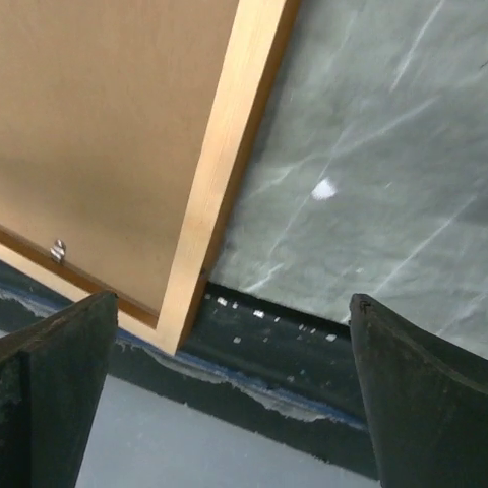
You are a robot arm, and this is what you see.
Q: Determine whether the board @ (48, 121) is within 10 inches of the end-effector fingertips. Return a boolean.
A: true
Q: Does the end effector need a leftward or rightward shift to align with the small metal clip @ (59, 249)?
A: left
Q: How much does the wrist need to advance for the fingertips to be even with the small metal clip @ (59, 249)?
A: about 3.3 inches
